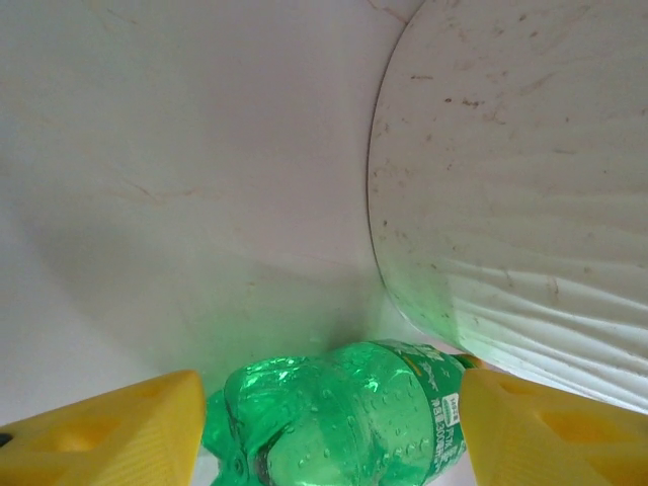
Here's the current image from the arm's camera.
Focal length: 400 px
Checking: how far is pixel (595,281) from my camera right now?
12.1 cm
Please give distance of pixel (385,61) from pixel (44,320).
16.6 cm
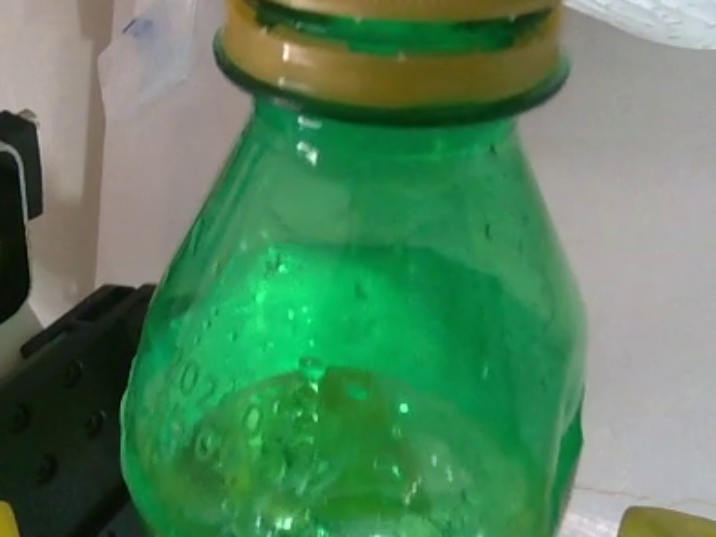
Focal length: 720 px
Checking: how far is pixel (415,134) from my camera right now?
7.6 cm
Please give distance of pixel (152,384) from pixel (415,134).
4.9 cm
